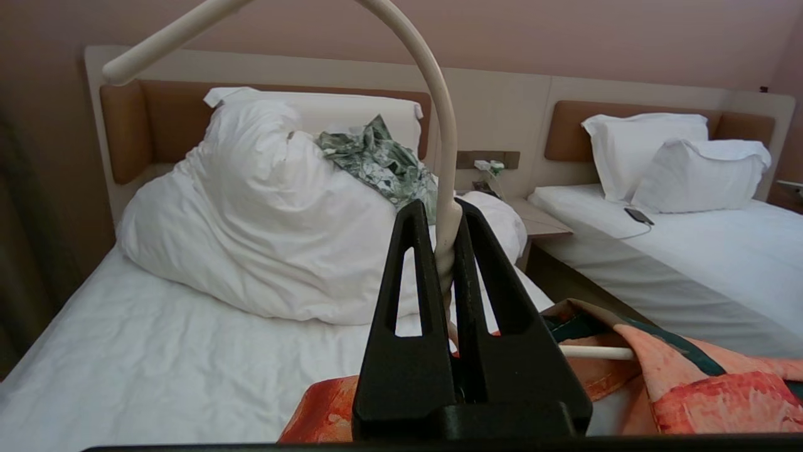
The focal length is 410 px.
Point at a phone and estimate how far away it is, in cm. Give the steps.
Position in the image: (637, 215)
Edges: (624, 209), (654, 223)
Size in the image = √((654 - 624)² + (223 - 209)²) = 33 px
Physical size ≈ 13.2 cm
Depth = focal length · physical size / size in the image = 410 · 13.2 / 33 = 164.0 cm
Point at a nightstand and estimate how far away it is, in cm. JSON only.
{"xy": [544, 228], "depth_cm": 176.7}
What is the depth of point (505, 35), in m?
1.785
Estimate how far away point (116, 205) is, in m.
1.252
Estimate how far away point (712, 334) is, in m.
1.261
